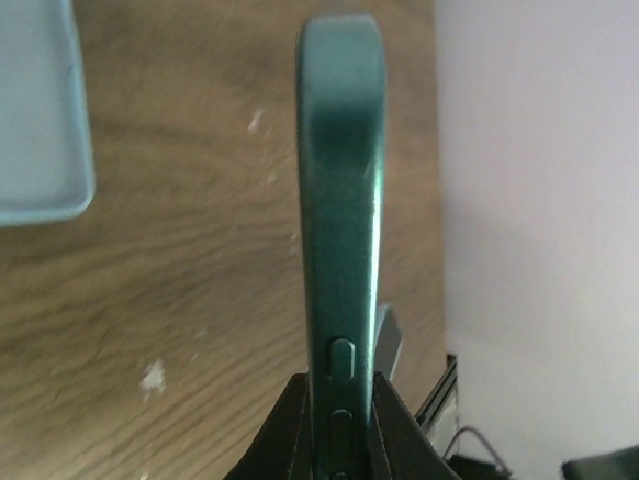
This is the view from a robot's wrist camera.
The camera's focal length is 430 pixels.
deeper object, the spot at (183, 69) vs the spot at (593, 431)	The spot at (593, 431)
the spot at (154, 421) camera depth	26.0cm
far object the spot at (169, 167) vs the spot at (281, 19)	The spot at (281, 19)
